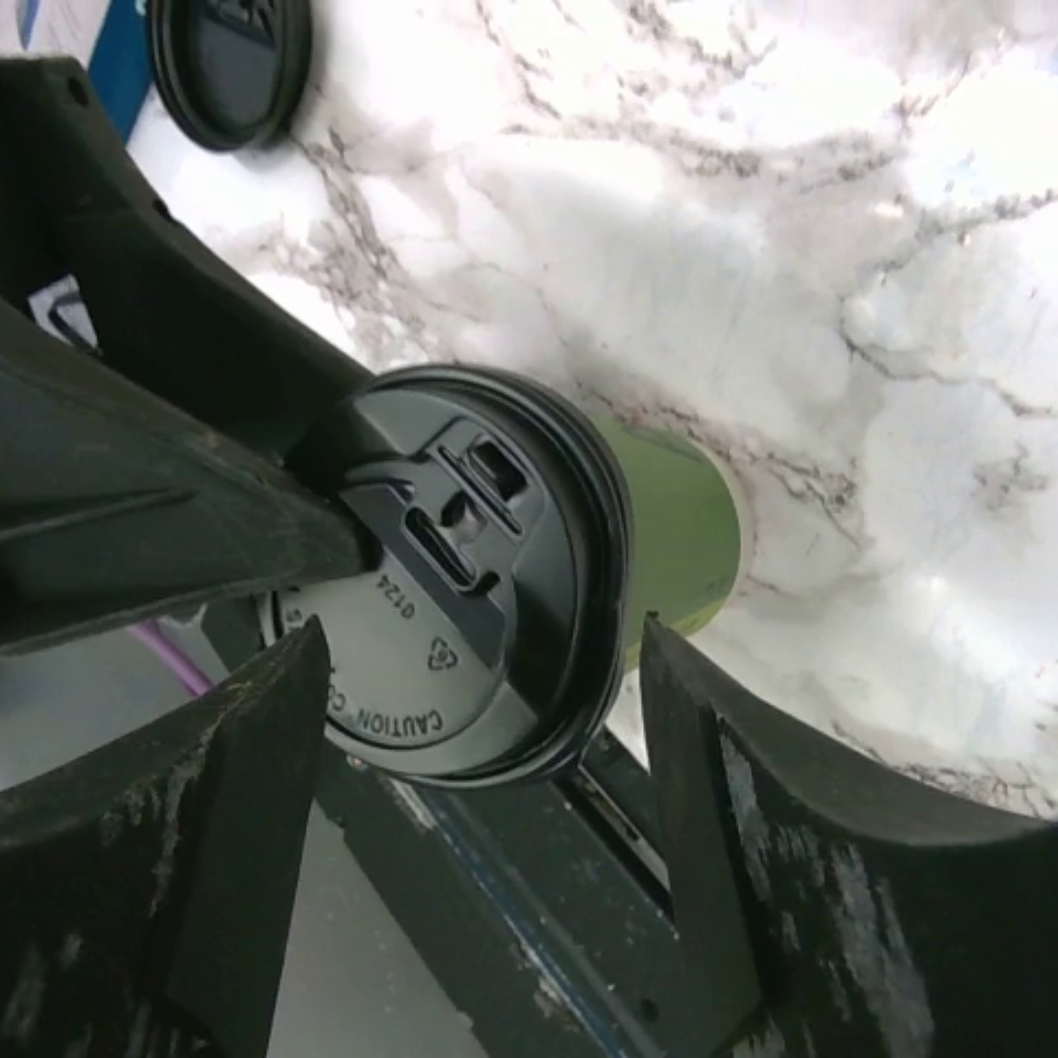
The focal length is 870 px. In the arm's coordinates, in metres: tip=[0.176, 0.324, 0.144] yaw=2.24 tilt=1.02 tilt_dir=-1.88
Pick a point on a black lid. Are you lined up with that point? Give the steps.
Black lid: pixel (230, 60)
Spot straight below the gripper: (529, 636)
Error right in the picture ≈ -0.257 m
Error up in the picture ≈ 0.210 m
Picture right, in the arm's axes = (cos(yaw), sin(yaw)) = (cos(2.24), sin(2.24)) = (-0.620, 0.784)
Picture up, in the arm's axes = (-sin(yaw), cos(yaw)) = (-0.784, -0.620)
Move = error right × picture right + error up × picture up = -0.257 × (-0.620, 0.784) + 0.210 × (-0.784, -0.620) = (-0.005, -0.332) m
Target = tip + move = (0.176, 0.324) + (-0.005, -0.332) = (0.171, -0.008) m
Distance to move = √((-0.005)² + (-0.332)²) = 0.332 m
Lined up (within 0.02 m)? 0.332 ≥ 0.02, so no
